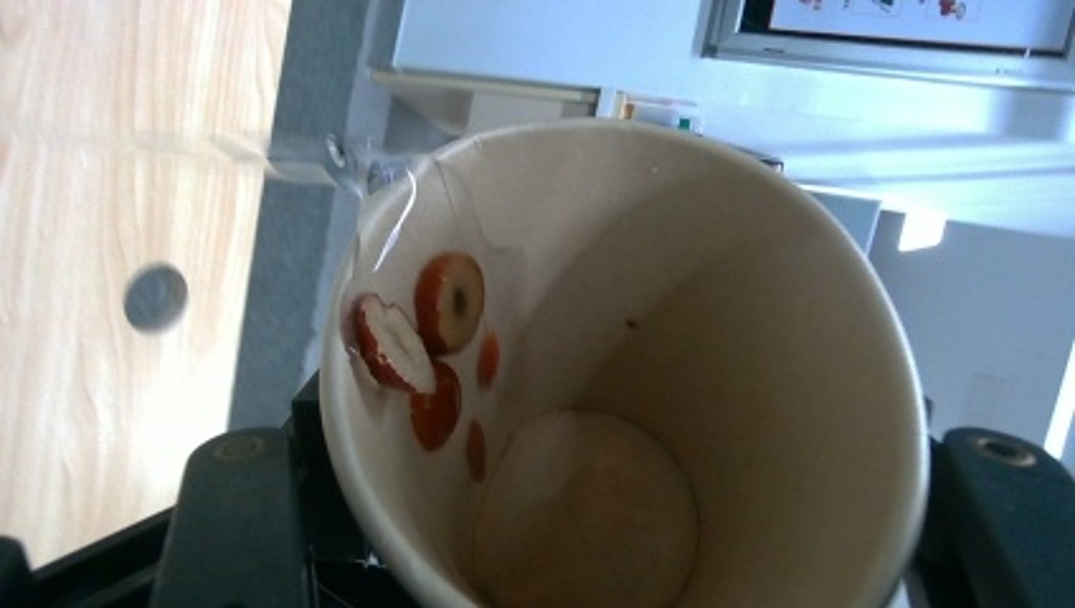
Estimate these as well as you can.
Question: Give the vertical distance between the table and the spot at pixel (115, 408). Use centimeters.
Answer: about 0.0 cm

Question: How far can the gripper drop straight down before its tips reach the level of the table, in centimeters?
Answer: about 33.1 cm

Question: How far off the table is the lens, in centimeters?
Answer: about 34.7 cm

